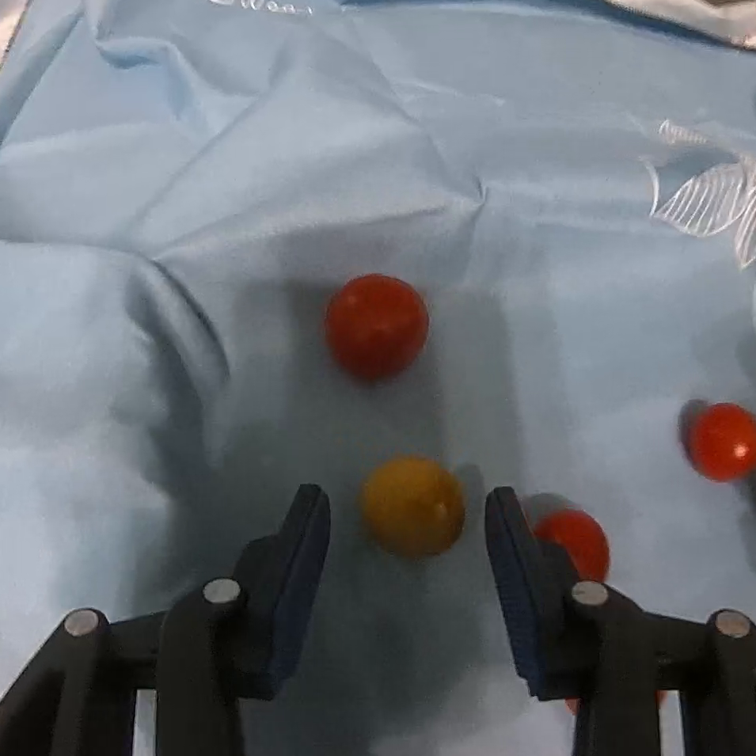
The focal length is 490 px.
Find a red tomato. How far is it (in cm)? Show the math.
Location: (376, 320)
Opposite edges: (330, 349), (423, 302)
Size in pixels = √((423 - 330)² + (349 - 302)²) = 104 px
Actual size ≈ 3.0 cm
Distance = focal length · actual size / size in pixels = 490 · 3.0 / 104 = 14.1 cm
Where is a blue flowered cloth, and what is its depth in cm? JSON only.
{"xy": [59, 377], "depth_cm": 10.6}
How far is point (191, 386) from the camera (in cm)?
12.9
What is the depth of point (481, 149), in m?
0.183
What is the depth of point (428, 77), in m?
0.232
